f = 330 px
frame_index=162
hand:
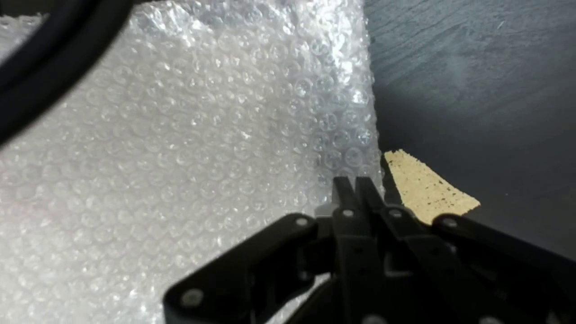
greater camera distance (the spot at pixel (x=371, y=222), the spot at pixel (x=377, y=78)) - The spot at pixel (x=377, y=78)
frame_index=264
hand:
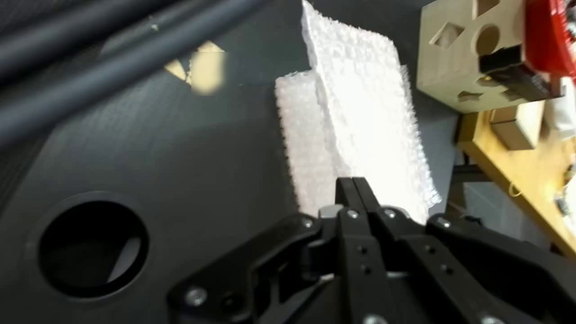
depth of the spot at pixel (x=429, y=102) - 52.4cm
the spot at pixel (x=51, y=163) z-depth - 24.5cm
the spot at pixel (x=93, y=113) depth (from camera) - 26.1cm
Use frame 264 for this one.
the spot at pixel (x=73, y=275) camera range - 25.2cm
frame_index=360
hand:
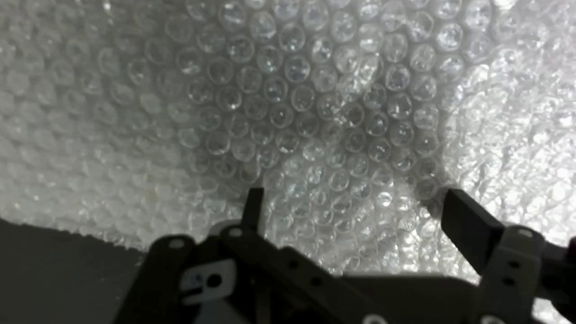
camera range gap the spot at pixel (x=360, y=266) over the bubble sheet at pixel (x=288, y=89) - 2.8cm
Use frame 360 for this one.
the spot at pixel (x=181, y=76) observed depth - 14.2cm
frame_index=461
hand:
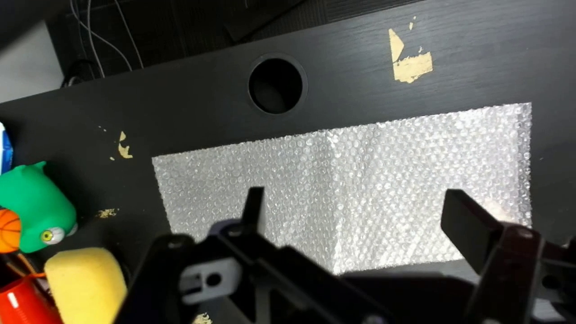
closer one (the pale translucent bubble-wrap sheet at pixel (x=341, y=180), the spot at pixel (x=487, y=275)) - The spot at pixel (x=487, y=275)
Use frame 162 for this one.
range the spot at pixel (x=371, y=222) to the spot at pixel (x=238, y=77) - 10.8cm
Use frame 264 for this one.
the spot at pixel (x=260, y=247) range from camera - 10.5cm
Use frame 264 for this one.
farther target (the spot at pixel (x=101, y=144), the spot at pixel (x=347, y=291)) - The spot at pixel (x=101, y=144)
